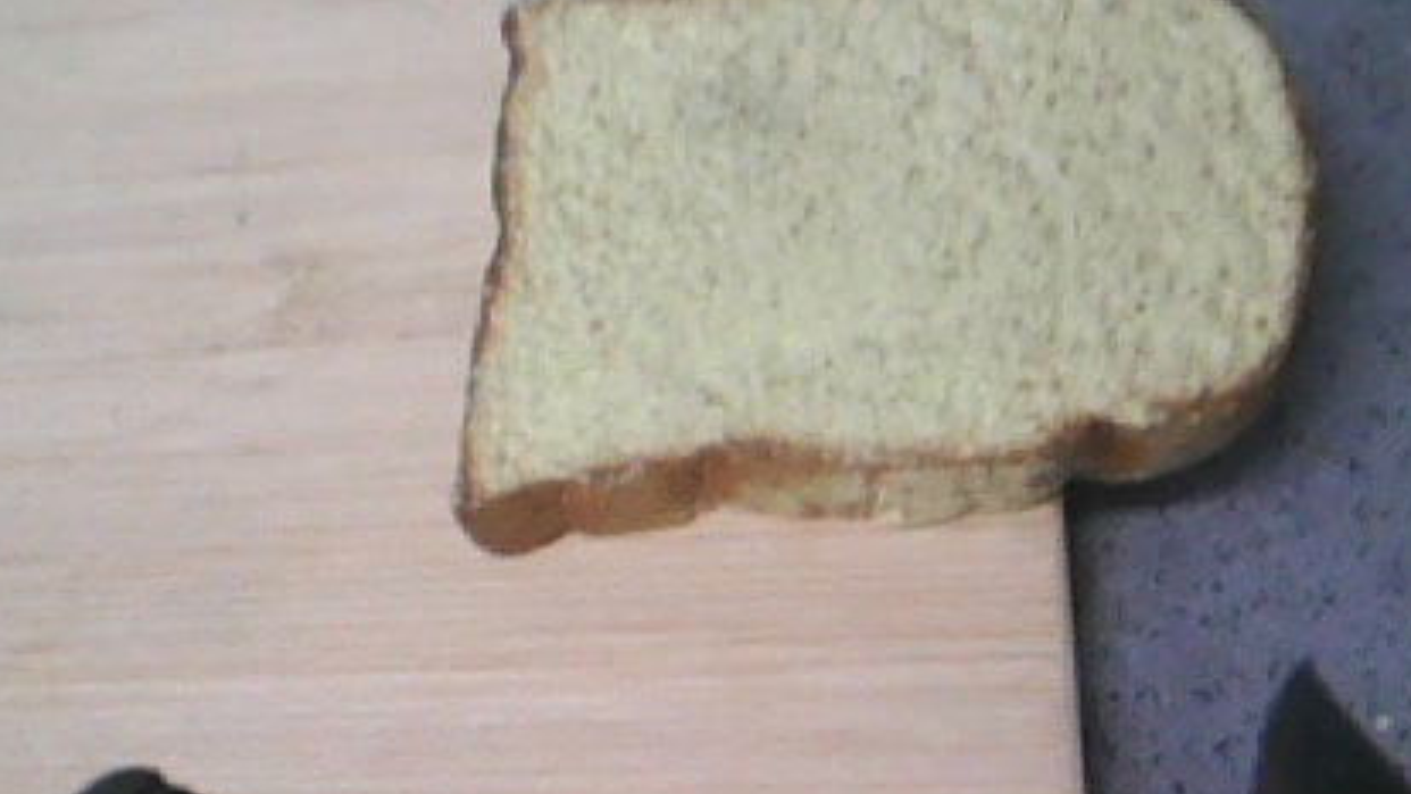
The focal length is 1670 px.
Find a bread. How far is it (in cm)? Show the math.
Location: (911, 243)
Edges: (488, 273), (1307, 212)
Span in the image = √((1307 - 488)² + (273 - 212)²) = 821 px
True span ≈ 13.8 cm
Depth = focal length × true span / span in the image = 1670 × 13.8 / 821 = 28.1 cm
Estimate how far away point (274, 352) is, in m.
0.32
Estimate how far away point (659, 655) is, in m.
0.28
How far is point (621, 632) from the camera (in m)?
0.28
